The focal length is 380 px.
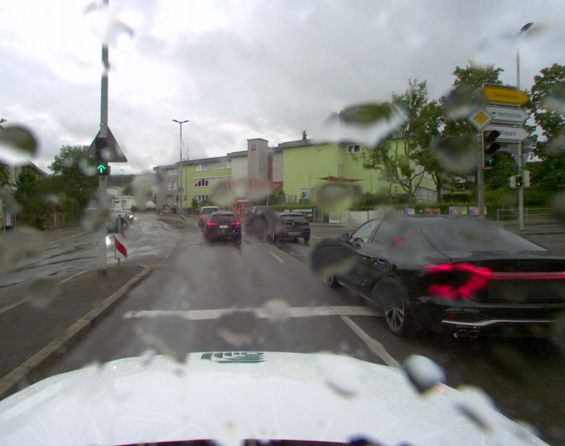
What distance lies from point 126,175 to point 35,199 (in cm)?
2332

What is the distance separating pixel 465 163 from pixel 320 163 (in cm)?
2112

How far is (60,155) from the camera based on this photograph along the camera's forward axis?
37936 millimetres

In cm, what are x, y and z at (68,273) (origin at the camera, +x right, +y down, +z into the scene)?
(-529, 124, 880)

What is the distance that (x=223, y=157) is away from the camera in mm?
70841

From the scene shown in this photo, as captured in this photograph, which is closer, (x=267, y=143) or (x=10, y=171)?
(x=10, y=171)

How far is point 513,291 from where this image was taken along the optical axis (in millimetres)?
3900

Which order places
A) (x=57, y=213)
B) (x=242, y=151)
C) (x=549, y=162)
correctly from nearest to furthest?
(x=57, y=213)
(x=549, y=162)
(x=242, y=151)

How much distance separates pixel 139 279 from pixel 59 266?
10.4 feet

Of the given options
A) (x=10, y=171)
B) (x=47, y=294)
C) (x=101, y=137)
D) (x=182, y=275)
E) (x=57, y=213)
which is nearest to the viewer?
(x=47, y=294)

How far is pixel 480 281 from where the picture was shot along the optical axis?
395 centimetres

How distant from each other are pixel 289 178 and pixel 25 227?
38.7 metres

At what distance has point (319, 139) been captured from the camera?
2178 inches

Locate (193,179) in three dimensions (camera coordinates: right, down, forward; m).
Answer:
(-18.64, -8.77, 75.56)

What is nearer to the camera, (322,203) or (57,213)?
(57,213)

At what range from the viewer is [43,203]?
28423 millimetres

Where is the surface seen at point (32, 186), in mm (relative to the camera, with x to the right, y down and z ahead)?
(-19093, -2762, 26549)

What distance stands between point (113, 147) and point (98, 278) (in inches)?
124

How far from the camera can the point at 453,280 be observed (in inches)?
155

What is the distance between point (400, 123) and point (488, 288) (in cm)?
3333

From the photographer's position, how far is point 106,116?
7.92 m

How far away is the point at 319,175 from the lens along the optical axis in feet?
184

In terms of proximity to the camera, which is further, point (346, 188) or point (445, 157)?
point (346, 188)
